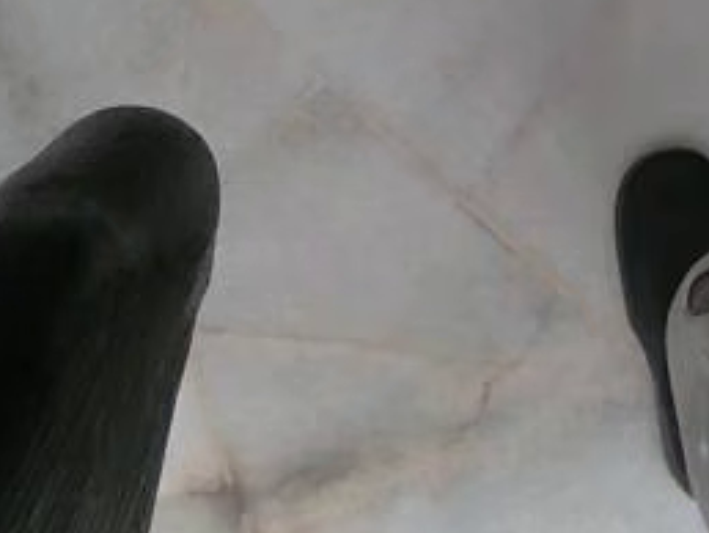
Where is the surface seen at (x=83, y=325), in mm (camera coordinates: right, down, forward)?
(-17, 4, 76)

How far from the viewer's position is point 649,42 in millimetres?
556

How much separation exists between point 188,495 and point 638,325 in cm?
26.1

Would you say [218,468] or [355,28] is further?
[218,468]

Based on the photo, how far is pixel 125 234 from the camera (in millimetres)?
84

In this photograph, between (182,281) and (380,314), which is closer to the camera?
(182,281)

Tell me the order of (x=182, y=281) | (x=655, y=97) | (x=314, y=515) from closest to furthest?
(x=182, y=281), (x=655, y=97), (x=314, y=515)

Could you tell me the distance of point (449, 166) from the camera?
0.586 m

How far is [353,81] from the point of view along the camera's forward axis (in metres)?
0.587

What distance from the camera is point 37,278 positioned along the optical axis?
0.253 ft

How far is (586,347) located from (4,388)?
0.541 meters

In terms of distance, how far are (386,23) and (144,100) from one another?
0.136 meters

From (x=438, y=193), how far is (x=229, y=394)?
157 millimetres

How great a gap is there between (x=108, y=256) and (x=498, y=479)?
1.805ft

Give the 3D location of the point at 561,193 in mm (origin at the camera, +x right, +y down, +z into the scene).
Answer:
(108, -38, 578)

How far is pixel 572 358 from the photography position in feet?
1.944

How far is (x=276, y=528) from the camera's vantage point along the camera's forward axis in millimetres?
639

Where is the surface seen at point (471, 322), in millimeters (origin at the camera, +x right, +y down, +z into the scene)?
(63, 29, 599)

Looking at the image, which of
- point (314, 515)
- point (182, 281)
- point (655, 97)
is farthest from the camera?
point (314, 515)

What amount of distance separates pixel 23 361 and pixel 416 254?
1.737 feet

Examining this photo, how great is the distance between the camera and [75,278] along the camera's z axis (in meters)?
0.078

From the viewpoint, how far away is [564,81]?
56.8 centimetres

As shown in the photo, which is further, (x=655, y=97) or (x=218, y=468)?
(x=218, y=468)
